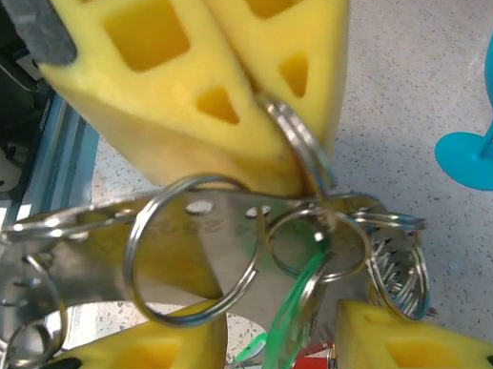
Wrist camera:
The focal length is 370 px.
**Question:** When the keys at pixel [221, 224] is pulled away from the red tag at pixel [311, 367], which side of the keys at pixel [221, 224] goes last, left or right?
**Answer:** right

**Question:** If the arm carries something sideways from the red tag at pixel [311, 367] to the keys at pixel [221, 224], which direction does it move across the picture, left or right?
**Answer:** left

